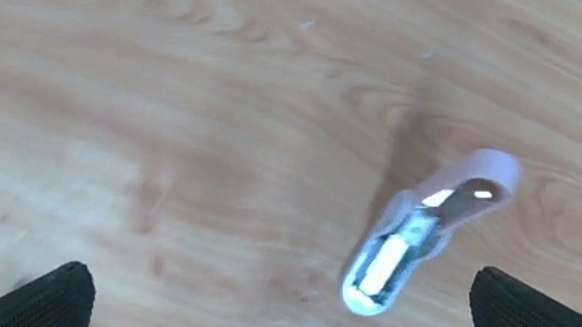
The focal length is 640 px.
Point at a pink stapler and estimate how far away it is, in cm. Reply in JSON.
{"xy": [465, 192], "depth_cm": 28.1}
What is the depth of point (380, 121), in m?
0.328
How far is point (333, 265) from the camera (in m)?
0.330
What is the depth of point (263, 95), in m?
0.318
